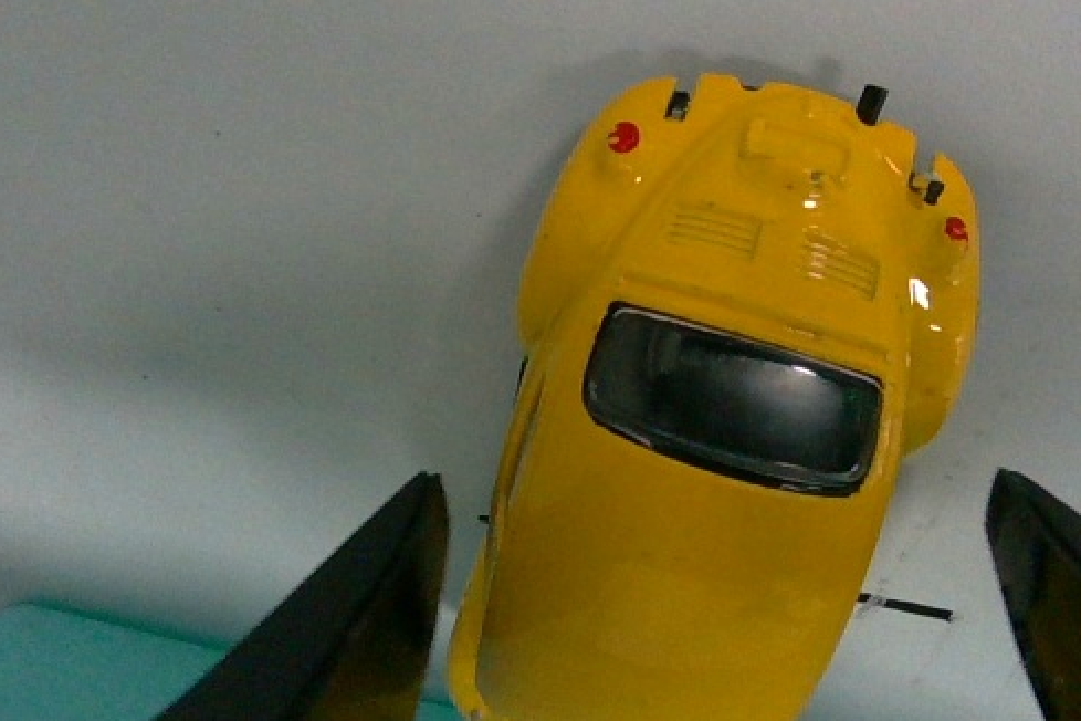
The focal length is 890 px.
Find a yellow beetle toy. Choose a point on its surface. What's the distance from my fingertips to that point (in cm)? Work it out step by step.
Where the fingertips would meet: pixel (700, 479), depth ≈ 10.2 cm
Yellow beetle toy: pixel (723, 458), depth ≈ 7.9 cm
Ahead = object depth - fingertip depth = 7.9 - 10.2 = -2.3 cm
Right of the fingertips ≈ 0.0 cm
Down from the fingertips ≈ -0.7 cm
Distance = √(ahead² + right² + down²) = √((-2.3)² + 0.0² + (-0.7)²) = 2.4 cm
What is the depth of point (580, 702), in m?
0.09
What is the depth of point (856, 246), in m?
0.08
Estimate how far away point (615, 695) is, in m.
0.09
